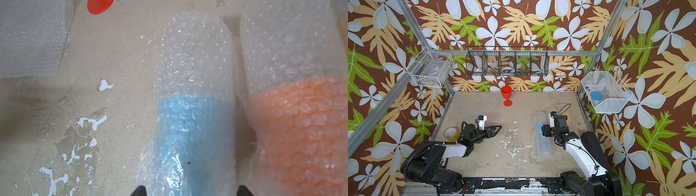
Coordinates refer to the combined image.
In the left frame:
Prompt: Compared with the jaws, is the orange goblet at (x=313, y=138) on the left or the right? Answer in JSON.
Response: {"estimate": "right"}

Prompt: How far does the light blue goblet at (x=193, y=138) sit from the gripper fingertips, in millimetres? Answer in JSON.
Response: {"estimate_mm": 44}

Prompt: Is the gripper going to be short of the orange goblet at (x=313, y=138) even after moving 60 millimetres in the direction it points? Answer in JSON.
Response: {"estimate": false}

